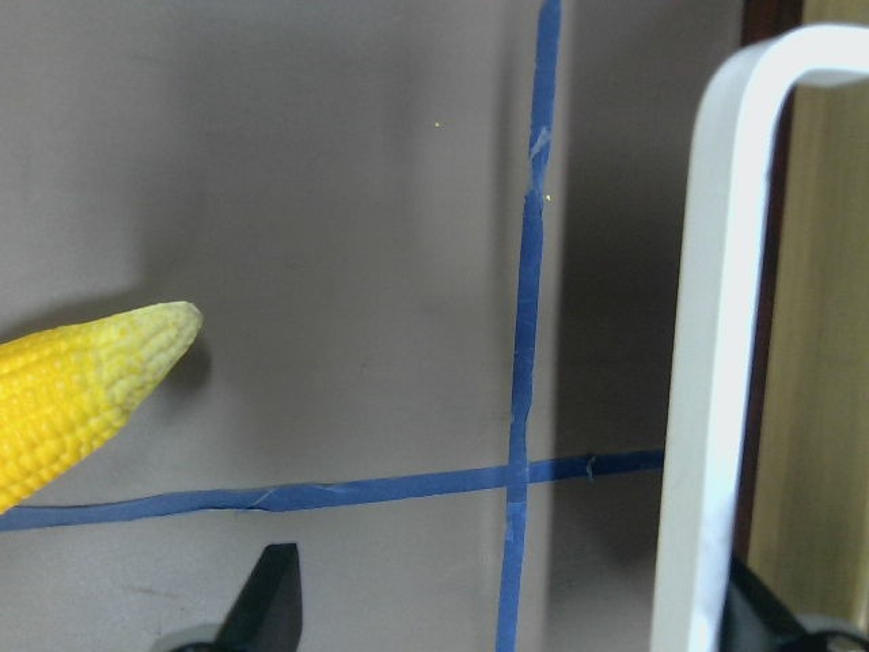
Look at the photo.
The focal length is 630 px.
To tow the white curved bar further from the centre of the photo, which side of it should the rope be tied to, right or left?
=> right
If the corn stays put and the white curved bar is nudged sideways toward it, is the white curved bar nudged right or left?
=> left
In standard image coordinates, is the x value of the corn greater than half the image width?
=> no
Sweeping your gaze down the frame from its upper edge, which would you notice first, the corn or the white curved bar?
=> the white curved bar
